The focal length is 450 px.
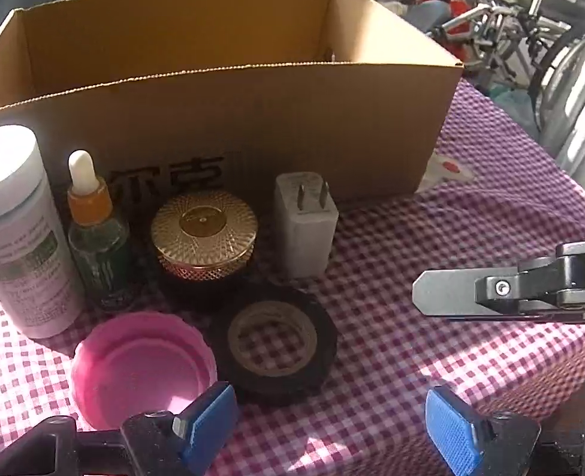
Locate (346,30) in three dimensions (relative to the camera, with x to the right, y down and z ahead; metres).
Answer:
(0.045, -0.186, 0.371)

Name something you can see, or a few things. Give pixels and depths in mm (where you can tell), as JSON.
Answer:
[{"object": "white-capped bottle", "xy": [13, 234], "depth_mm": 161}, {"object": "gold-lidded jar", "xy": [205, 240], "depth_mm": 213}, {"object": "pink lid", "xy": [145, 372], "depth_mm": 199}, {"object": "open cardboard box", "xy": [211, 90], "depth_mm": 207}, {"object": "purple checked cloth", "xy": [451, 259]}, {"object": "white charger plug", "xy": [307, 222], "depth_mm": 224}]

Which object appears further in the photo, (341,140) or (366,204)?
(366,204)

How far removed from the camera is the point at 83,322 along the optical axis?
218 mm

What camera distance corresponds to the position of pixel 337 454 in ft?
0.601

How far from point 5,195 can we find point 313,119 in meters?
0.160

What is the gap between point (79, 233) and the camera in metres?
0.185

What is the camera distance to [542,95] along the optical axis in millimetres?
1159

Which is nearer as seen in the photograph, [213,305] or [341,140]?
[213,305]

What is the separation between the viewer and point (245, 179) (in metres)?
0.256

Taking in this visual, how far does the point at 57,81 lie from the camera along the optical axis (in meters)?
0.350

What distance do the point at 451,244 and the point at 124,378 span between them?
0.218 metres

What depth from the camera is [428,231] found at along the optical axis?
0.293 meters

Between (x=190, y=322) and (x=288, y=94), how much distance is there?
0.415ft

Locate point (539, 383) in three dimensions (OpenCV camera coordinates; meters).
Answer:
(0.150, 0.087, 0.235)

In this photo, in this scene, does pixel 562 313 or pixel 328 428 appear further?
pixel 328 428

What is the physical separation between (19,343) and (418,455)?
0.218 meters

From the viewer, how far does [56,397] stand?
188 mm
